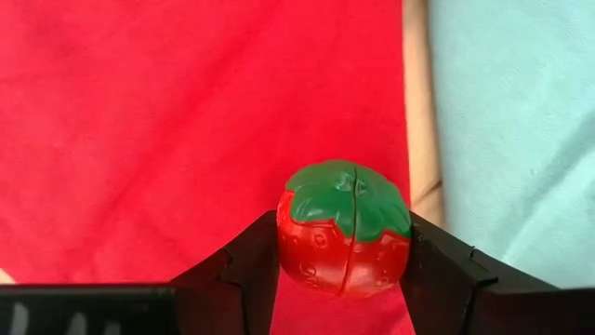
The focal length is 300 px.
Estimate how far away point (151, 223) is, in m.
0.122
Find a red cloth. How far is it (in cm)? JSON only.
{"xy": [177, 99], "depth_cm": 11.9}
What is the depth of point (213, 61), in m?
0.117
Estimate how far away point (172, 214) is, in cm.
12.1
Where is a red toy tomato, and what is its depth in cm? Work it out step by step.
Location: (344, 221)
Opposite edges: (277, 222), (409, 234)
Size in pixels = sqrt((409 - 277)^2 + (234 - 222)^2) = 133 px
Physical size ≈ 3.7 cm
Distance = focal length * physical size / size in pixels = 300 * 3.7 / 133 = 8.3 cm
